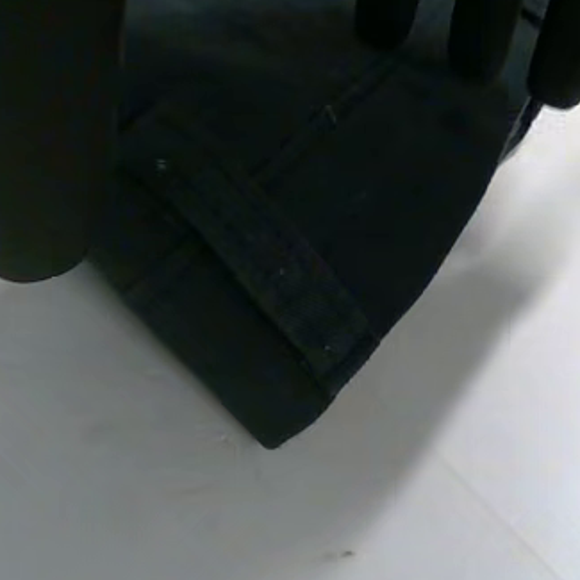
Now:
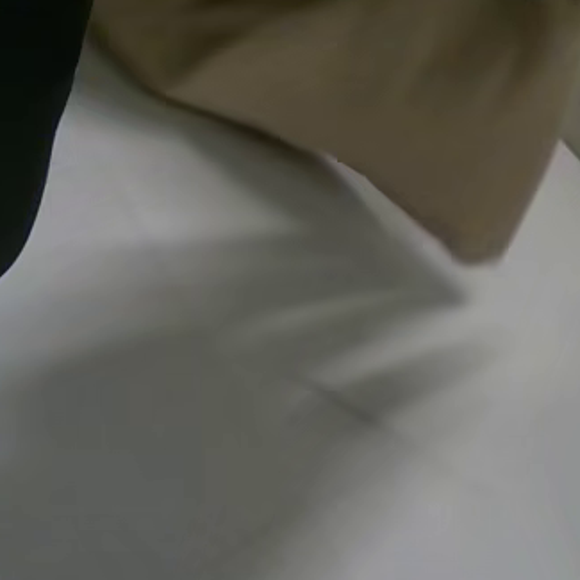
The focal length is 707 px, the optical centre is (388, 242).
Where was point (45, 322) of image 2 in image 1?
out of view
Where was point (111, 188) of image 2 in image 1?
out of view
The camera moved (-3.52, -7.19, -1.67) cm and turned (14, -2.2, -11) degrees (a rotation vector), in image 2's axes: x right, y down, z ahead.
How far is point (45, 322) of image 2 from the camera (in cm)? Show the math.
In image 1: out of view, so can't triangulate
Depth by eye ≈ 17.1 cm
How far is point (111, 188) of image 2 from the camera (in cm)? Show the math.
In image 1: out of view, so can't triangulate
Depth by eye ≈ 21.8 cm
